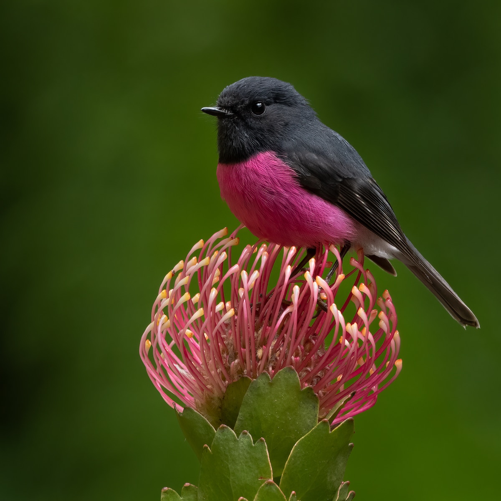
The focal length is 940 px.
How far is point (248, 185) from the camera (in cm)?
33.8
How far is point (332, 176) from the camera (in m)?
0.356
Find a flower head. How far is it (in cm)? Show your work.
Location: (270, 326)
Opposite edges: (152, 318), (398, 336)
Size in pixels = sqrt((398 - 152)^2 + (336 - 318)^2) = 247 px
Actual size: about 8.2 cm
Distance from the camera = focal length * actual size / size in pixels = 940 * 8.2 / 247 = 31.2 cm
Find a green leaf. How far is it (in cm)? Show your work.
Location: (278, 413)
Opposite edges: (273, 475), (281, 369)
Size in pixels = sqrt((281 - 273)^2 + (475 - 369)^2) = 106 px
Actual size: about 3.2 cm
Distance from the camera = focal length * actual size / size in pixels = 940 * 3.2 / 106 = 28.4 cm
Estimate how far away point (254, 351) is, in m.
0.299
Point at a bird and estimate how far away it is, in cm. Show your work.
Location: (307, 183)
Opposite edges: (217, 102), (478, 327)
Size in pixels = sqrt((478 - 217)^2 + (327 - 102)^2) = 345 px
Actual size: about 12.9 cm
Distance from the camera = focal length * actual size / size in pixels = 940 * 12.9 / 345 = 35.1 cm
